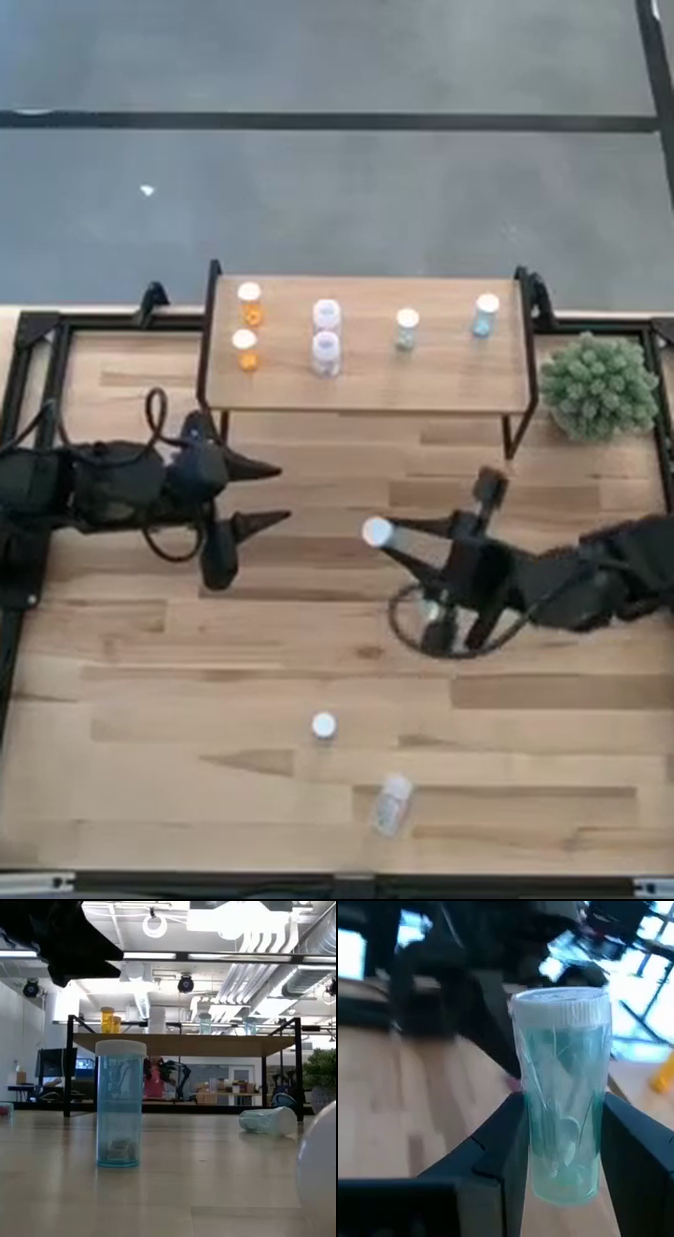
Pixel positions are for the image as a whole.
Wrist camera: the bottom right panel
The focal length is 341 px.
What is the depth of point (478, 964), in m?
0.235
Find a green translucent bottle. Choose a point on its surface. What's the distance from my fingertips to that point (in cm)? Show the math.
Where the fingertips would meet: at (565, 1106), depth ≈ 10.9 cm
Green translucent bottle: at (559, 1107), depth ≈ 9.5 cm
Ahead = object depth − fingertip depth = 9.5 − 10.9 = -1.4 cm
Right of the fingertips ≈ -0.3 cm
Down from the fingertips ≈ -0.2 cm
Distance = √(ahead² + right² + down²) = √((-1.4)² + (-0.3)² + (-0.2)²) = 1.4 cm
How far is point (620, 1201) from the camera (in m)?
0.082
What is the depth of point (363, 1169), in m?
0.359
